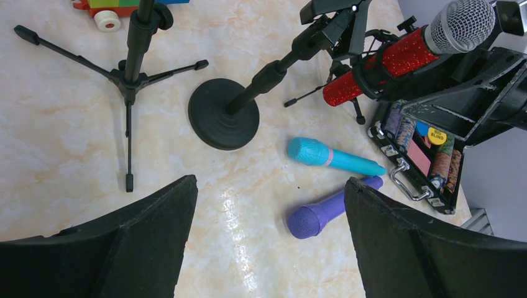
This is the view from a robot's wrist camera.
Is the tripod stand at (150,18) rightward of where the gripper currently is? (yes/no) No
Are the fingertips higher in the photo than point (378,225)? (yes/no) Yes.
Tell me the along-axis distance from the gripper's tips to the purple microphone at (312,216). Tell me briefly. 9.7 cm or so.
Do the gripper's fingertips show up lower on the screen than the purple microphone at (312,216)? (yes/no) No.
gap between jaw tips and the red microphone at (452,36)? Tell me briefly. It's 24.5 cm.
